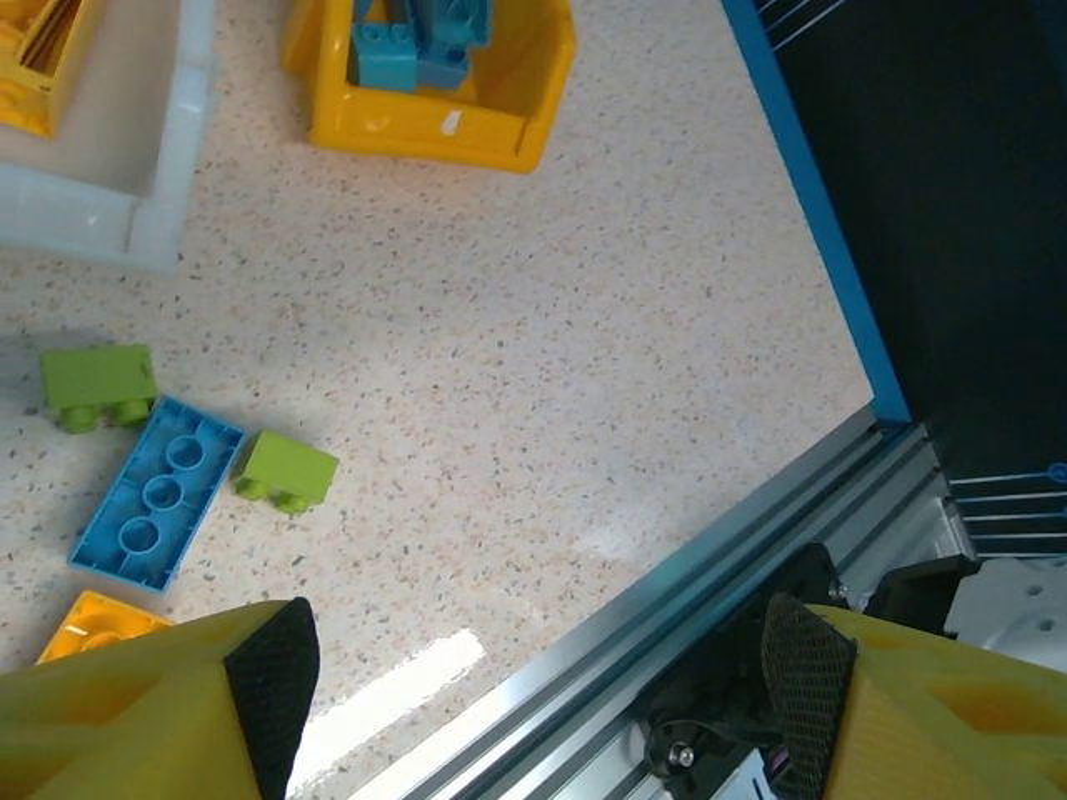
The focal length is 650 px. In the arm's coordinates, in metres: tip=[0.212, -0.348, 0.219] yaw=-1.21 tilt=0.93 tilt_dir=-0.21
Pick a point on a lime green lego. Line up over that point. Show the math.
Lime green lego: at (90, 382)
Where the gripper would land: (240, 595)
Error right in the picture: about -0.062 m
Error up in the picture: about 0.070 m
Picture right, in the arm's axes = (cos(yaw), sin(yaw)) = (cos(-1.21), sin(-1.21)) = (0.353, -0.936)
Picture up, in the arm's axes = (-sin(yaw), cos(yaw)) = (0.936, 0.353)
Move = error right * picture right + error up * picture up = -0.062 * (0.353, -0.936) + 0.070 * (0.936, 0.353) = (0.044, 0.083) m
New position = tip + move = (0.212, -0.348) + (0.044, 0.083) = (0.256, -0.265) m
Length of the move = sqrt(0.044^2 + 0.083^2) = 0.094 m
Lined up before moving (within 0.02 m)? 0.094 >= 0.02, so no
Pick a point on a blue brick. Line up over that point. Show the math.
Blue brick: at (139, 534)
Where the gripper would land: (240, 595)
Error right in the picture: about -0.040 m
Error up in the picture: about 0.021 m
Picture right, in the arm's axes = (cos(yaw), sin(yaw)) = (cos(-1.21), sin(-1.21)) = (0.353, -0.936)
Picture up, in the arm's axes = (-sin(yaw), cos(yaw)) = (0.936, 0.353)
Move = error right * picture right + error up * picture up = -0.040 * (0.353, -0.936) + 0.021 * (0.936, 0.353) = (0.006, 0.045) m
New position = tip + move = (0.212, -0.348) + (0.006, 0.045) = (0.218, -0.303) m
Length of the move = sqrt(0.006^2 + 0.045^2) = 0.045 m
Lined up before moving (within 0.02 m)? 0.045 >= 0.02, so no
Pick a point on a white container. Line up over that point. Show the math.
White container: at (97, 192)
Where the gripper would land: (240, 595)
Error right in the picture: about -0.071 m
Error up in the picture: about 0.131 m
Picture right, in the arm's axes = (cos(yaw), sin(yaw)) = (cos(-1.21), sin(-1.21)) = (0.353, -0.936)
Picture up, in the arm's axes = (-sin(yaw), cos(yaw)) = (0.936, 0.353)
Move = error right * picture right + error up * picture up = -0.071 * (0.353, -0.936) + 0.131 * (0.936, 0.353) = (0.098, 0.113) m
New position = tip + move = (0.212, -0.348) + (0.098, 0.113) = (0.310, -0.235) m
Length of the move = sqrt(0.098^2 + 0.113^2) = 0.150 m
Lined up before moving (within 0.02 m)? 0.150 >= 0.02, so no
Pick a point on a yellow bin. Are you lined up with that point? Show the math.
Yellow bin: at (490, 124)
Where the gripper would land: (240, 595)
Error right in the picture: about 0.078 m
Error up in the picture: about 0.224 m
Picture right, in the arm's axes = (cos(yaw), sin(yaw)) = (cos(-1.21), sin(-1.21)) = (0.353, -0.936)
Picture up, in the arm's axes = (-sin(yaw), cos(yaw)) = (0.936, 0.353)
Move = error right * picture right + error up * picture up = 0.078 * (0.353, -0.936) + 0.224 * (0.936, 0.353) = (0.237, 0.006) m
New position = tip + move = (0.212, -0.348) + (0.237, 0.006) = (0.449, -0.342) m
Length of the move = sqrt(0.237^2 + 0.006^2) = 0.237 m
Lined up (within 0.02 m)? 0.237 >= 0.02, so no
